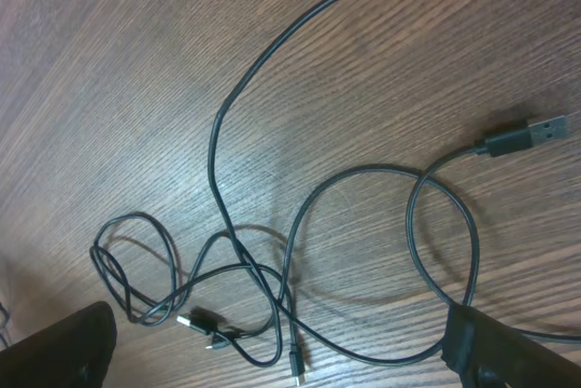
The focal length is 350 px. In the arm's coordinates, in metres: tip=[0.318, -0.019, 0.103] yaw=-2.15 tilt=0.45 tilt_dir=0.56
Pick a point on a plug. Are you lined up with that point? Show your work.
Plug: pixel (536, 133)
Spot straight below the gripper: (368, 209)
Offset right in the image ≈ 0.070 m
Offset up in the image ≈ 0.046 m
Image right, in the arm's axes = (cos(yaw), sin(yaw)) = (cos(-2.15), sin(-2.15)) = (-0.547, -0.837)
Image up, in the arm's axes = (-sin(yaw), cos(yaw)) = (0.837, -0.547)
Move = offset right · image right + offset up · image up = 0.070 · (-0.547, -0.837) + 0.046 · (0.837, -0.547) = (0.000, -0.084) m
New position = tip + move = (0.318, -0.019) + (0.000, -0.084) = (0.318, -0.103) m
Distance to move = √(0.000² + (-0.084)²) = 0.084 m
Lined up (within 0.02 m)? 0.084 ≥ 0.02, so no
